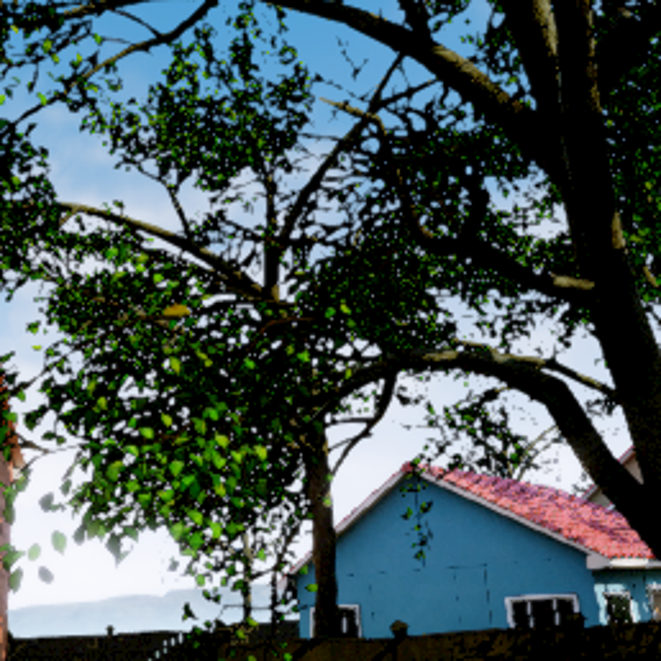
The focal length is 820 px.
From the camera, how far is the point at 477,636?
13.3 metres

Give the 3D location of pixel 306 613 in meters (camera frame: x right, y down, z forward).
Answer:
(-0.95, 9.57, 27.27)

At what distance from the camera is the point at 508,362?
309 inches

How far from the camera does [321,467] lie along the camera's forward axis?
17188mm

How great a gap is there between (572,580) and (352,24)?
59.2 ft

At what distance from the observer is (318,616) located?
16.4m

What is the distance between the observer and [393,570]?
84.2 ft

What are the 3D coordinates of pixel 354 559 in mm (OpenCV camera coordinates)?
(652, 7504, 26584)

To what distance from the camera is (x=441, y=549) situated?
24863mm

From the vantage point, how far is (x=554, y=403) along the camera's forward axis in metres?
7.08

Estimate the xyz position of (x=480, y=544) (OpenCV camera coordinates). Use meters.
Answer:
(4.20, 6.27, 24.19)

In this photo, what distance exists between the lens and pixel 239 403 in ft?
21.3

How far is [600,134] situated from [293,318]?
2670 millimetres

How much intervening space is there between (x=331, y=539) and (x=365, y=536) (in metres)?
10.1

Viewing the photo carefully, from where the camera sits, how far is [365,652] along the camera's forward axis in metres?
13.0

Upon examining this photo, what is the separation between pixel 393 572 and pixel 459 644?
41.5ft
